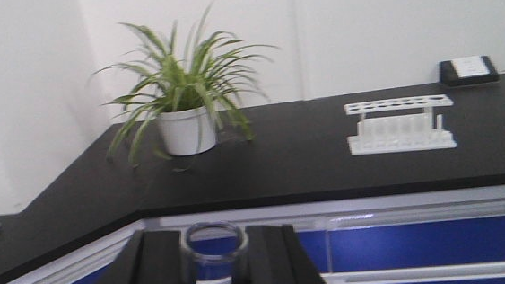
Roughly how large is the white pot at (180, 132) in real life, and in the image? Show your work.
True size ≈ 14.0 cm
Endpoints: (162, 135), (214, 128)
Size in the image = √((214 - 162)² + (135 - 128)²) = 52 px
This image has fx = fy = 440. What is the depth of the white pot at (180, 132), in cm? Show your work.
Depth = focal length · true size / size in the image = 440 · 14.0 / 52 = 118.5 cm
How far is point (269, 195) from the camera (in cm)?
89.0
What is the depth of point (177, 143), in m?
1.182
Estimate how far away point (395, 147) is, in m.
1.002
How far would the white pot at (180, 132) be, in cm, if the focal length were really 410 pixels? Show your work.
Depth = focal length · true size / size in the image = 410 · 14.0 / 52 = 110.4 cm
